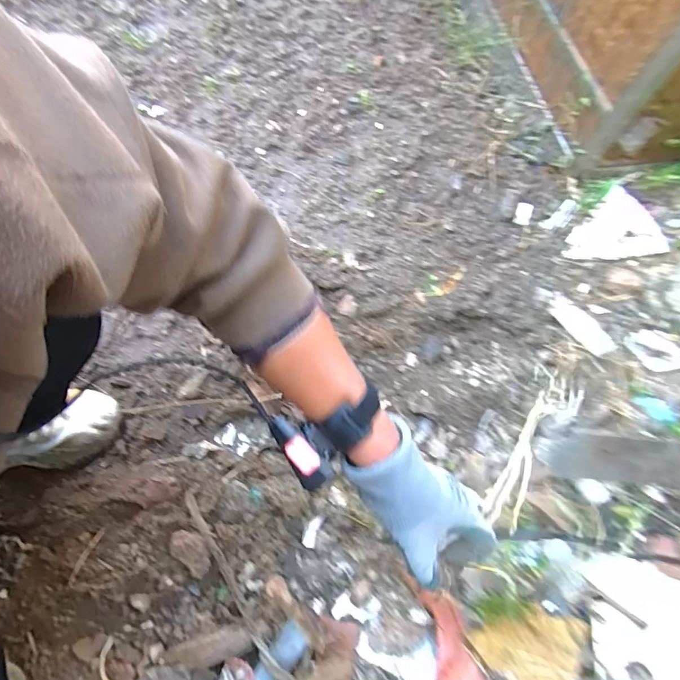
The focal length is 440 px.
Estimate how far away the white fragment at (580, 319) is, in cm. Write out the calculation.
Edge pixels: (539, 287), (607, 355)
Actual span ~ 14.1 cm
Span in pixels = sqrt((607 - 539)**2 + (355 - 287)**2) = 96 px
Depth = focal length * actual span / span in pixels = 440 * 14.1 / 96 = 64.6 cm
